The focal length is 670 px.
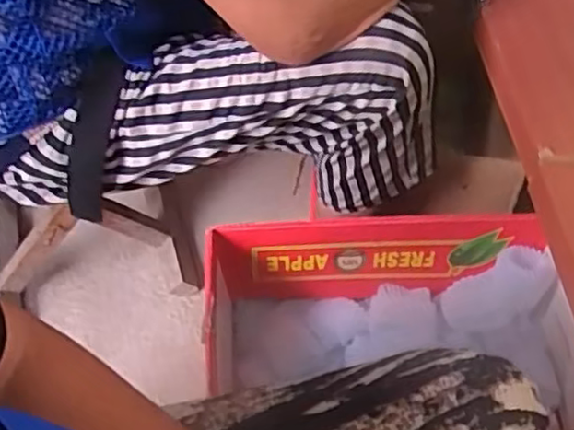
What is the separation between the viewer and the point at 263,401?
445 millimetres

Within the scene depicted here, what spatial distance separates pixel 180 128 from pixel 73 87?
0.100 m

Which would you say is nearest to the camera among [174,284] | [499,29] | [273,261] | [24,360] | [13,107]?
[24,360]

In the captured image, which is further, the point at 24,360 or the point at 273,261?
the point at 273,261

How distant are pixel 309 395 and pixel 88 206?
1.117 feet

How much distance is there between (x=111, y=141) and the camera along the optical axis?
0.630m

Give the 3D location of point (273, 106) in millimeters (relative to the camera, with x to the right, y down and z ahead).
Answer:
(-12, -98, 615)

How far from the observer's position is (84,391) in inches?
14.27

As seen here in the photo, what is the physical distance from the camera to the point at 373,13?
588 mm

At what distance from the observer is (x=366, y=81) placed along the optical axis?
1.986 ft

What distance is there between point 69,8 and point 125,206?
1.377 feet

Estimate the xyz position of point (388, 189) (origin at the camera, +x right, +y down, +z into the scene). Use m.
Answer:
(0.111, -0.028, 0.731)

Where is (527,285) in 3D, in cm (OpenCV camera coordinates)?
(26.8, 7.9, 73.1)

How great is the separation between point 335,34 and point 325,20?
22 mm

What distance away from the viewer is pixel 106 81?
24.67 inches

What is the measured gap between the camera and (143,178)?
2.236 feet

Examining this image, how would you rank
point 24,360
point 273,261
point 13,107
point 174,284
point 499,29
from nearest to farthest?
1. point 24,360
2. point 13,107
3. point 499,29
4. point 273,261
5. point 174,284

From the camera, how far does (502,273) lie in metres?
0.744

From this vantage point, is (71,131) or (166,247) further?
(166,247)

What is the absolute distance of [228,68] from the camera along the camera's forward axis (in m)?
0.613

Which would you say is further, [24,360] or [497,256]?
[497,256]

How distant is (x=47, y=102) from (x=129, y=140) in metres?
0.077

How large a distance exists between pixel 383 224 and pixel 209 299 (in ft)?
0.705
